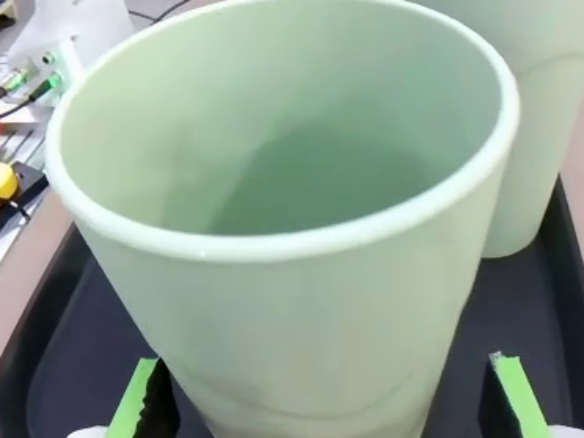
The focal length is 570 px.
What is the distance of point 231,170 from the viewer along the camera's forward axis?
0.16 metres

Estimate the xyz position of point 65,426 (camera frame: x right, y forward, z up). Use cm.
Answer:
(-9.9, 22.4, -9.0)

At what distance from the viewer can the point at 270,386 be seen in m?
0.10

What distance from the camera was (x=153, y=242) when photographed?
0.244 feet

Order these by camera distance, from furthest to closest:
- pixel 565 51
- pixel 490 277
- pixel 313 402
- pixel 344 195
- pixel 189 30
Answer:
pixel 490 277, pixel 565 51, pixel 344 195, pixel 189 30, pixel 313 402

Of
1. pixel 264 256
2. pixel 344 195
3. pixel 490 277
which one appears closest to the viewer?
pixel 264 256

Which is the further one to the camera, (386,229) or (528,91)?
(528,91)

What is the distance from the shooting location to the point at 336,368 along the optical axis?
0.301 feet

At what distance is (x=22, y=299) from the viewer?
0.929 feet

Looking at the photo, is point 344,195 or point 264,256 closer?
point 264,256

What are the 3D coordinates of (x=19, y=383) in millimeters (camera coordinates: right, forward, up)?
(-126, 236, -76)

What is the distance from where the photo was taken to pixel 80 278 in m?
0.29

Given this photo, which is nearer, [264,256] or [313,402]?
[264,256]

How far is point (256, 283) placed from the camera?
7.4 cm

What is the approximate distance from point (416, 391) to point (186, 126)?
0.274 ft

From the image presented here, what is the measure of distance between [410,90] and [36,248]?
0.841ft

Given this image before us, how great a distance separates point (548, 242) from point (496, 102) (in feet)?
0.65

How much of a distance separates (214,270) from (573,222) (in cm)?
26.7

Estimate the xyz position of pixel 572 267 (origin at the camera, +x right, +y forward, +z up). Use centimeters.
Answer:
(13.1, 24.4, -2.3)

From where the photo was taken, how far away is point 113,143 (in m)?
0.12

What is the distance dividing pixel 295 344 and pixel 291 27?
0.08m

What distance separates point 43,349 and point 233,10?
19.9 cm

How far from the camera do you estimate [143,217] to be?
133 mm
